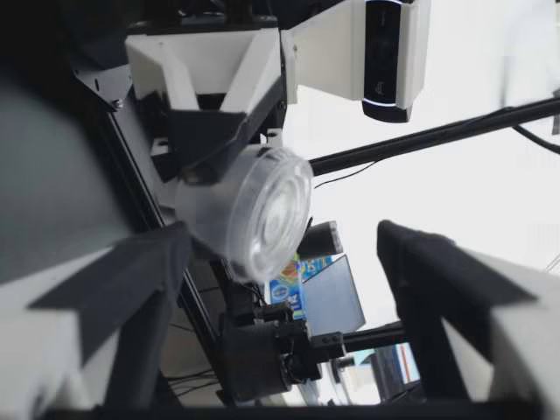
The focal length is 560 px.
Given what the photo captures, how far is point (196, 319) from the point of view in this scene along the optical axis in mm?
693

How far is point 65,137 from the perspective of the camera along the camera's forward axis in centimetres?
49.7

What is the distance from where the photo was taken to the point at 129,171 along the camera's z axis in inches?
22.86

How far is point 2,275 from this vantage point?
38.0 centimetres

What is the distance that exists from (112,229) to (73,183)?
0.241 feet

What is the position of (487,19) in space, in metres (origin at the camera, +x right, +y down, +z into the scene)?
(0.446, -0.439, 1.305)

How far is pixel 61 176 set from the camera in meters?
0.481

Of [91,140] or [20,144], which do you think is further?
[91,140]

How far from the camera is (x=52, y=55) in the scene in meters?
0.472

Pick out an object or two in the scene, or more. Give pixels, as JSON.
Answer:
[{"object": "cup", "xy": [258, 211]}]

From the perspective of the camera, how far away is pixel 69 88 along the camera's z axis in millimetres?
495

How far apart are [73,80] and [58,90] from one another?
26 mm

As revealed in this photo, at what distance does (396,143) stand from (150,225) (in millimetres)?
377

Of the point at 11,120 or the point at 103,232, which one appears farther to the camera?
the point at 103,232

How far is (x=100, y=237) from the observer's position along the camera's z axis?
52.7 centimetres

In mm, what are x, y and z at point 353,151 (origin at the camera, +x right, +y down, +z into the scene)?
(79, -78, 793)

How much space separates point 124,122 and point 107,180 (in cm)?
6.6
